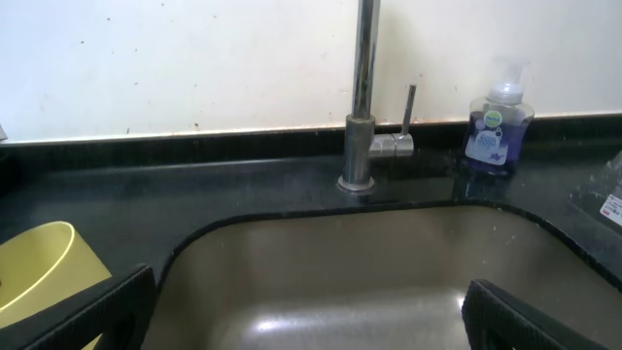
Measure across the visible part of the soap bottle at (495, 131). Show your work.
Physical span: about 15.8 cm
Opposite edges: (486, 172), (513, 63)
Span in the image = sqrt((513 - 486)^2 + (172 - 63)^2) = 112 px
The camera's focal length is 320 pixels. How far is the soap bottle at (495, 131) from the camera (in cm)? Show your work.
Depth = focal length * physical span / span in the image = 320 * 15.8 / 112 = 45.1 cm
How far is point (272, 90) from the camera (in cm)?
47.1
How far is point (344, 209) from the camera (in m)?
0.403
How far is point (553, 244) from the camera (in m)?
0.369
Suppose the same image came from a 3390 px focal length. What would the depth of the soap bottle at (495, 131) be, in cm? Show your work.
Depth = focal length * physical span / span in the image = 3390 * 15.8 / 112 = 478.2 cm
